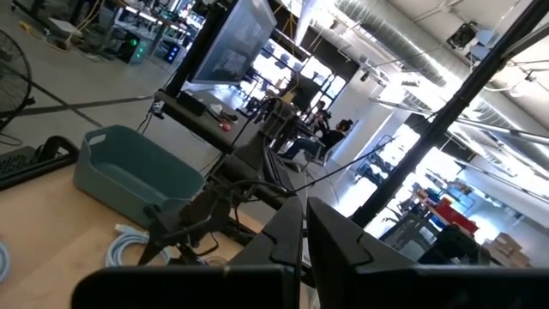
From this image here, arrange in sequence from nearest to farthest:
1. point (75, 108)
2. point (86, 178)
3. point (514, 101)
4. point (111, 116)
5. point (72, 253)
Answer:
point (72, 253) → point (86, 178) → point (75, 108) → point (111, 116) → point (514, 101)

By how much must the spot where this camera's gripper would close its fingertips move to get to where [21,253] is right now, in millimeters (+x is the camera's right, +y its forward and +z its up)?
(-417, 329, -134)

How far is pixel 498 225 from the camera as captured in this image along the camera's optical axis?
4.604 m

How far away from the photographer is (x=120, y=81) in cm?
370.9

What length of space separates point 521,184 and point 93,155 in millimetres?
6061

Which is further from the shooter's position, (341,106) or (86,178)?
(341,106)

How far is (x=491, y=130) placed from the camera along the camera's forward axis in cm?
405.7

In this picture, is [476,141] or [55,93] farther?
[476,141]

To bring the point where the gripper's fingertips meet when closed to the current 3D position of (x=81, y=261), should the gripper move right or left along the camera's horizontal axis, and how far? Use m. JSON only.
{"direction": "left", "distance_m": 0.354}

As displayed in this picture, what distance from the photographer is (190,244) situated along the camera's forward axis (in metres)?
0.476

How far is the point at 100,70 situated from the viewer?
358.1 centimetres

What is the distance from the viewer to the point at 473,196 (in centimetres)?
495.3

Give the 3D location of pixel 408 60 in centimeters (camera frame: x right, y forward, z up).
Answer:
(200.5, 419.1, 147.1)

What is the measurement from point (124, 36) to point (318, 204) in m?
5.256

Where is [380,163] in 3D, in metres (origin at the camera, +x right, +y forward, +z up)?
(1.935, 5.175, -0.112)

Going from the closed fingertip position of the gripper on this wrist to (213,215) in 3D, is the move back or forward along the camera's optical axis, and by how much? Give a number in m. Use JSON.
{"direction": "forward", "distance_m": 0.319}

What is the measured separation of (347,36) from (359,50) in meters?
0.337

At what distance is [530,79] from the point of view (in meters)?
3.390

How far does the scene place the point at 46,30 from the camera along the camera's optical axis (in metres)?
3.445

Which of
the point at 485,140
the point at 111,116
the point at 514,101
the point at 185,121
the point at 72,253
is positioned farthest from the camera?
the point at 485,140

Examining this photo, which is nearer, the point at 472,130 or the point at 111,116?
the point at 111,116

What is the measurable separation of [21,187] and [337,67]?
5361mm

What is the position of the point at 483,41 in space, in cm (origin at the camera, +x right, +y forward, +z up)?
(159.7, 212.3, 89.5)

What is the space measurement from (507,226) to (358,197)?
2.419 metres

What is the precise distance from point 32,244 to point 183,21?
548.4 centimetres

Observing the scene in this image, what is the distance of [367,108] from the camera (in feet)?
17.421

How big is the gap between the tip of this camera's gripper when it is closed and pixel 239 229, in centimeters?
76.9
